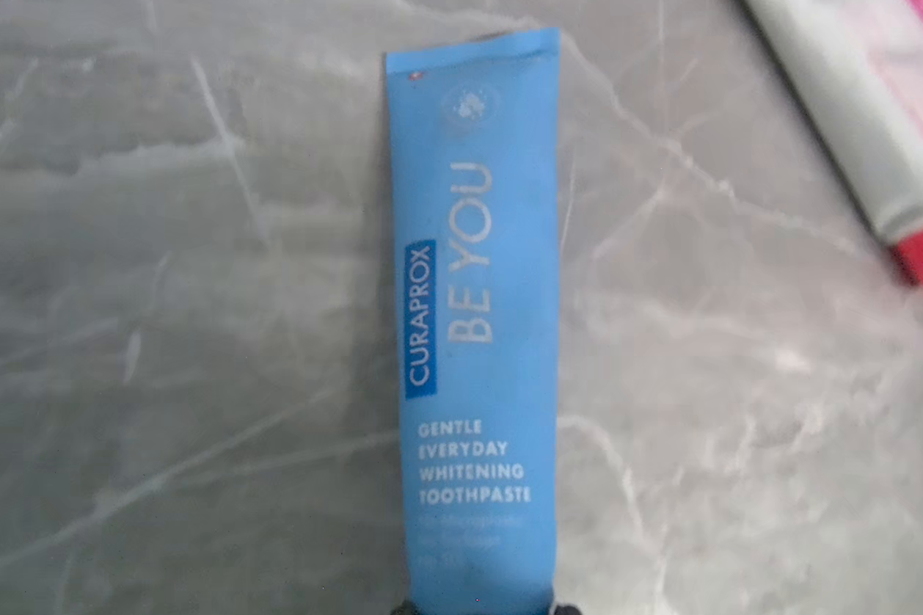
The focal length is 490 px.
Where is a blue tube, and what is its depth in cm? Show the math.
Position in the image: (469, 95)
Opposite edges: (400, 404), (555, 404)
Apparent size = 555 − 400 = 155 px
Actual size ≈ 3.2 cm
Distance from the camera = focal length × actual size ÷ apparent size = 490 × 3.2 ÷ 155 = 10.1 cm
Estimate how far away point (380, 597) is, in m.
0.115
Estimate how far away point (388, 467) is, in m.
0.119
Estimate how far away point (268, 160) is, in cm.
12.4
